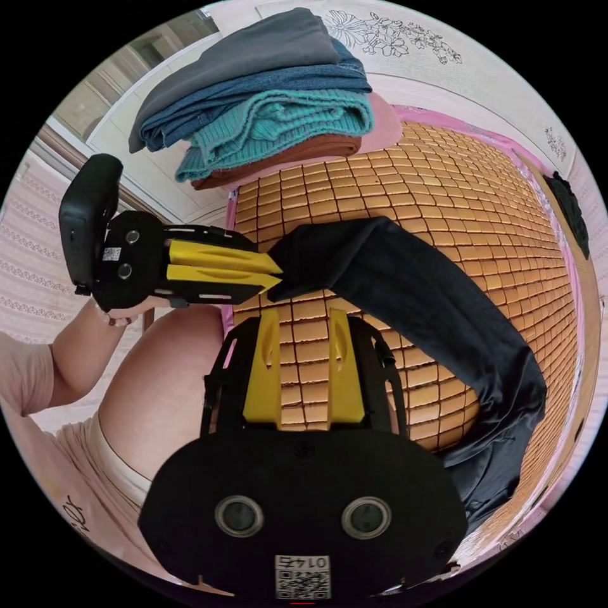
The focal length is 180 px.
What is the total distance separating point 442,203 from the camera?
24.3 centimetres

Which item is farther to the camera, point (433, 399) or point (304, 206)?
point (304, 206)

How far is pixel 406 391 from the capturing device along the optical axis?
213 mm

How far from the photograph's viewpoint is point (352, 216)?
0.880 ft

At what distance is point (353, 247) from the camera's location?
9.68 inches

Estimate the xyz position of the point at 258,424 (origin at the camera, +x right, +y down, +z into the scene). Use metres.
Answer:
(-0.018, 0.042, 0.057)

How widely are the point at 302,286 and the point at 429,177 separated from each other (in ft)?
1.190

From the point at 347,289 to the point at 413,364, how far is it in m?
0.145

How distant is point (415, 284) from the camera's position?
22.7cm

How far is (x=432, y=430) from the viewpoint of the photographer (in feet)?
0.629

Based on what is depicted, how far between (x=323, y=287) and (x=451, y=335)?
0.664ft

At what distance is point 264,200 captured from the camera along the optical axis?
304 mm

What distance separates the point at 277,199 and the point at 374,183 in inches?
7.48

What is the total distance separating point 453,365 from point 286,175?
455 millimetres

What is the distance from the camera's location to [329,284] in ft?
0.804

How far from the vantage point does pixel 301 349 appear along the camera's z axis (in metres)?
0.250

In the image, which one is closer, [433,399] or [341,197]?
[433,399]

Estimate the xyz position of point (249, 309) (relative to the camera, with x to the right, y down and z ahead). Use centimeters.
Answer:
(-8.9, -0.3, 27.5)

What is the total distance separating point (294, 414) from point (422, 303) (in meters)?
0.244

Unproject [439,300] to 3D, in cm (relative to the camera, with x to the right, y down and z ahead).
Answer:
(19.5, -1.6, 21.5)
